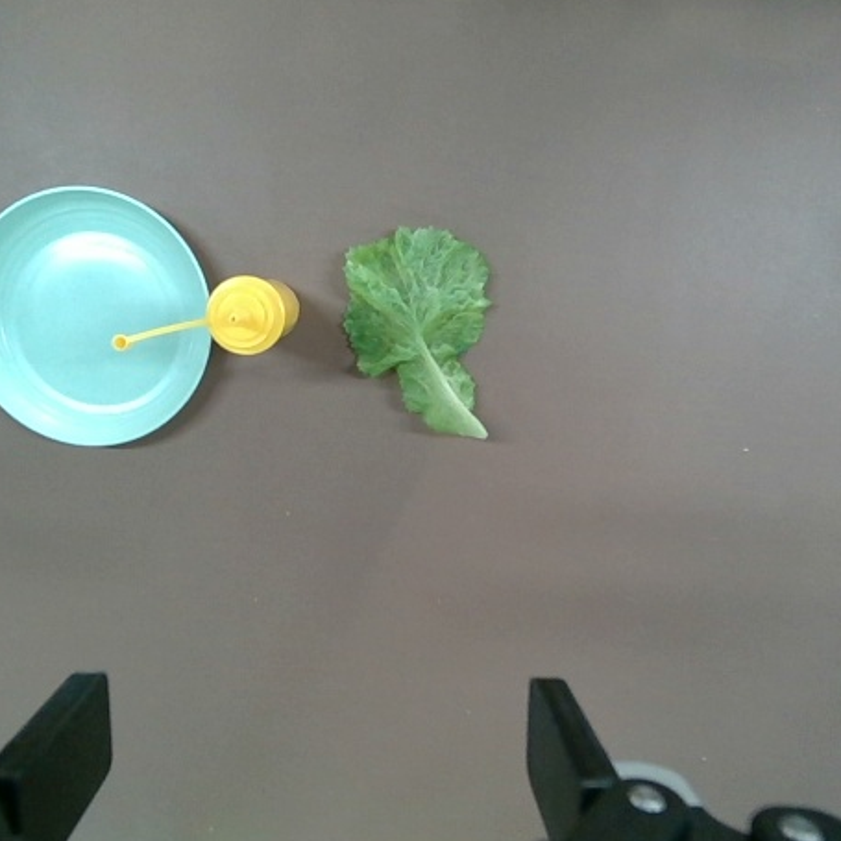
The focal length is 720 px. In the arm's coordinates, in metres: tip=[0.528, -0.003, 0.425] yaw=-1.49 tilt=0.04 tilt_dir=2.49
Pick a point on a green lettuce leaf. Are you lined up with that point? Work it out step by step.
Green lettuce leaf: at (418, 302)
Spot straight below the gripper: (369, 429)
Offset right in the picture ~ 0.039 m
Offset up in the picture ~ 0.100 m
Picture right, in the arm's axes = (cos(yaw), sin(yaw)) = (cos(-1.49), sin(-1.49)) = (0.081, -0.997)
Picture up, in the arm's axes = (-sin(yaw), cos(yaw)) = (0.997, 0.081)
Move = offset right * picture right + offset up * picture up = 0.039 * (0.081, -0.997) + 0.100 * (0.997, 0.081) = (0.103, -0.031) m
Goal = tip + move = (0.528, -0.003) + (0.103, -0.031) = (0.631, -0.034) m
Distance to move = sqrt(0.103**2 + (-0.031)**2) = 0.108 m
Lined up (within 0.02 m)? 0.108 >= 0.02, so no
